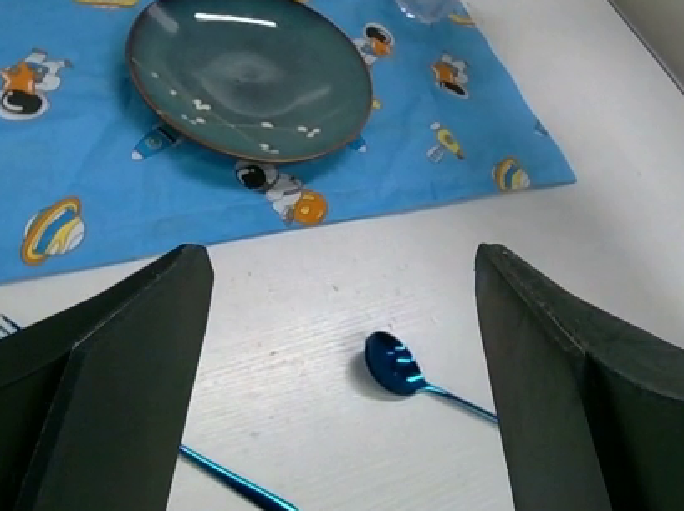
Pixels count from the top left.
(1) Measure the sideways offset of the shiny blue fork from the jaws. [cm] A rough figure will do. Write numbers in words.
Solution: six centimetres to the left
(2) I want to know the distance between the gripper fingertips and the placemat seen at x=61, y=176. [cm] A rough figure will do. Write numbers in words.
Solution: thirty-nine centimetres
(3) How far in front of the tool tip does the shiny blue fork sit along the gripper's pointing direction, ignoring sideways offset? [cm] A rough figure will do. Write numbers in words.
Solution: two centimetres
